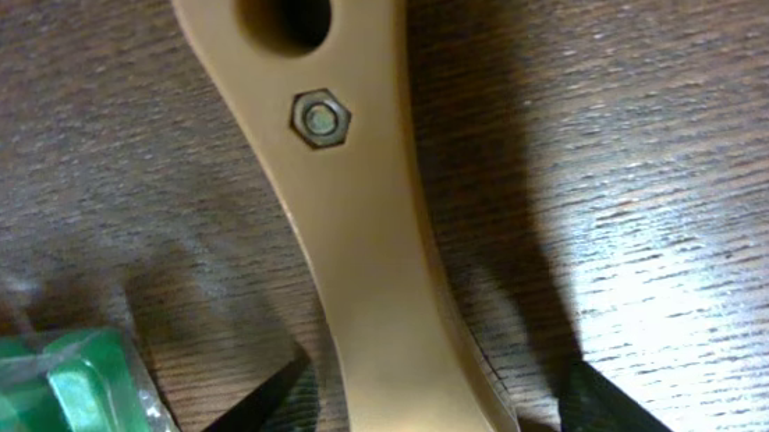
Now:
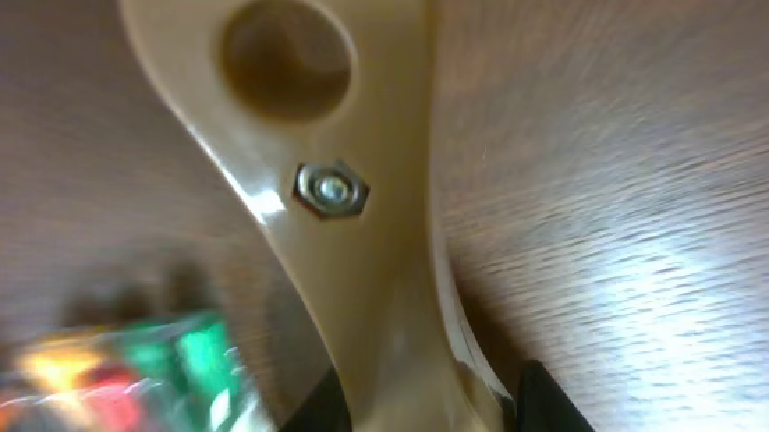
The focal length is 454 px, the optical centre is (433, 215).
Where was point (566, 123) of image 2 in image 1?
[663, 69]
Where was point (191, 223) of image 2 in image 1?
[59, 193]
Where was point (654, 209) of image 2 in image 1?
out of view
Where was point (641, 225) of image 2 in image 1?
[747, 237]
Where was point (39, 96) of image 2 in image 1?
out of view
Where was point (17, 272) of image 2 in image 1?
out of view
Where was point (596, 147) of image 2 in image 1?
[704, 112]
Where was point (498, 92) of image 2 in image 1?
[562, 8]
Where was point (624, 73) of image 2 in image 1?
out of view
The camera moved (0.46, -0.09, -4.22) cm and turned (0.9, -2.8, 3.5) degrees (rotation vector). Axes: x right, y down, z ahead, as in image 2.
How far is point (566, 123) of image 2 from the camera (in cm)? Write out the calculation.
Same point in image 1: (663, 69)
Lens distortion: small
Corrected for the turn = (663, 69) rotated by (-0.9, 2.8, -3.5) degrees = (681, 58)
Shift in x = 681 − 566 = 115 px
Pixels from centre = 681 − 433 = 248 px
Depth = (focal length × move right − pixels from centre × move ahead) ÷ shift = (454 × 0.46 − 248 × (-4.22)) ÷ 115 = (208.84 − (-1046.56)) ÷ 115 = 1255.4 ÷ 115 = 10.9 cm
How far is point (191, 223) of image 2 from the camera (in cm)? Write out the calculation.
Same point in image 1: (59, 193)
Lens distortion: small
Corrected for the turn = (59, 193) rotated by (-0.9, 2.8, -3.5) degrees = (95, 222)
Shift in x = 95 − 191 = -96 px
Pixels from centre = 95 − 433 = -338 px
Depth = (focal length × move right − pixels from centre × move ahead) ÷ shift = (454 × 0.46 − (-338) × (-4.22)) ÷ (-96) = (208.84 − 1426.36) ÷ (-96) = -1217.52 ÷ (-96) = 12.7 cm
